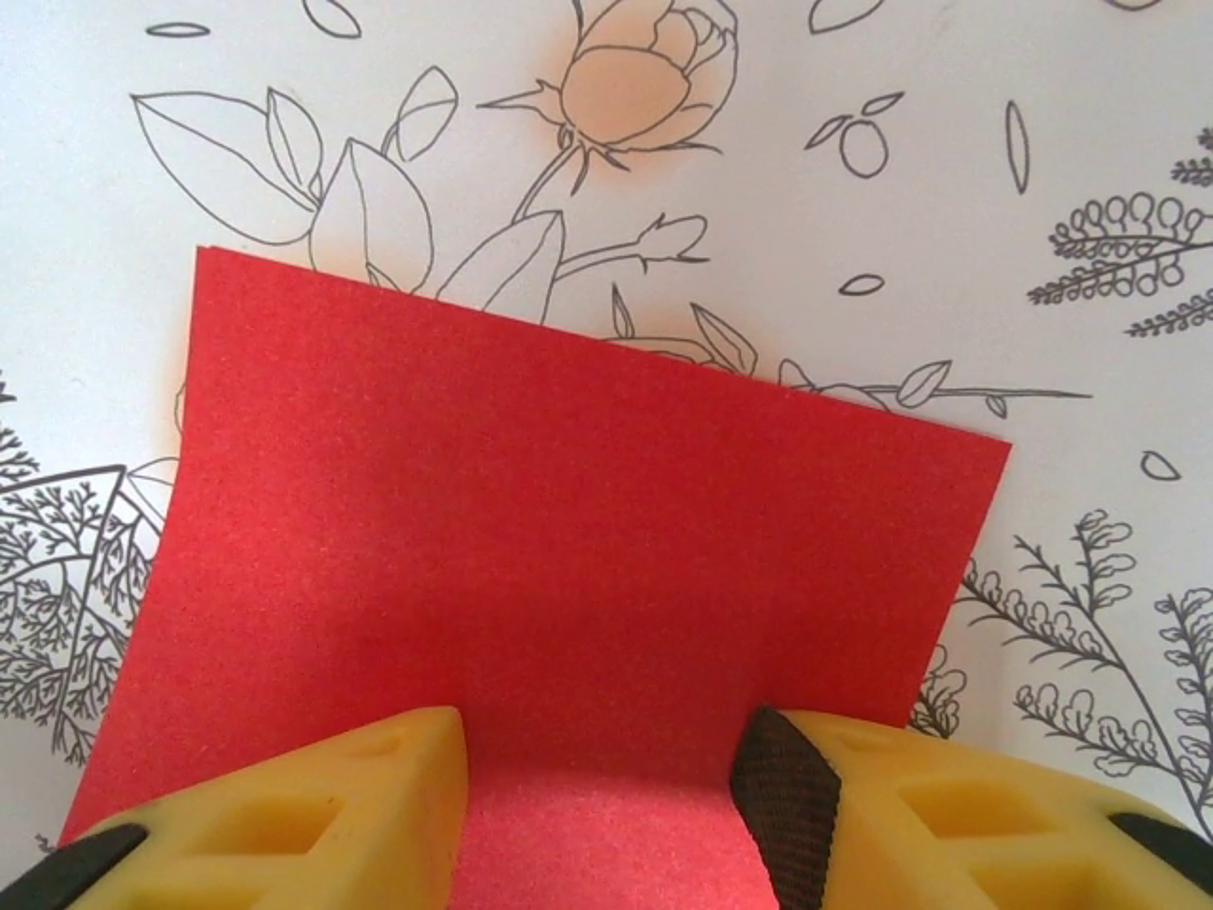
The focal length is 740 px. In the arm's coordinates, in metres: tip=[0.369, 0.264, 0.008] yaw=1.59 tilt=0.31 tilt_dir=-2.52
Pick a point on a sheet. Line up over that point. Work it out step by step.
Sheet: at (552, 514)
Going straight down, the gripper lands at: (621, 736)
Gap right in the image ≈ -0.006 m
Gap up in the image ≈ 0.029 m
Image right, in the arm's axes = (cos(yaw), sin(yaw)) = (cos(1.59), sin(1.59)) = (-0.019, 1.000)
Image up, in the arm's axes = (-sin(yaw), cos(yaw)) = (-1.000, -0.019)
Move = gap right × image right + gap up × image up = -0.006 × (-0.019, 1.000) + 0.029 × (-1.000, -0.019) = (-0.029, -0.007) m
Target = tip + move = (0.369, 0.264) + (-0.029, -0.007) = (0.340, 0.257) m
Length of the move = √((-0.029)² + (-0.007)²) = 0.030 m
Lined up before moving (within 0.02 m)? 0.030 ≥ 0.02, so no
